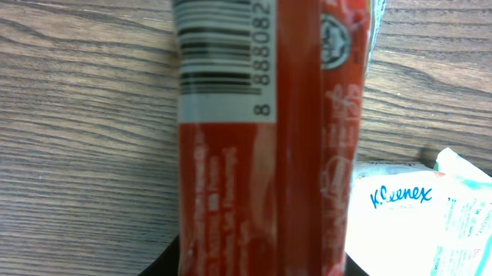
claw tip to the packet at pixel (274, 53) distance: 2.6 inches
